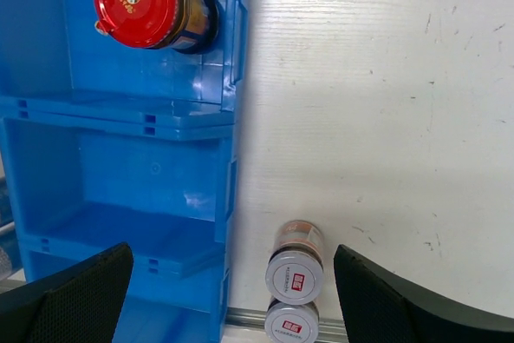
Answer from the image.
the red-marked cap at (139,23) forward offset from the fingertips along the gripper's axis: 191 mm
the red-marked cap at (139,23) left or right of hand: left
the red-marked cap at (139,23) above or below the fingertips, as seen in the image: above
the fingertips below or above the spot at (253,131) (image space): below
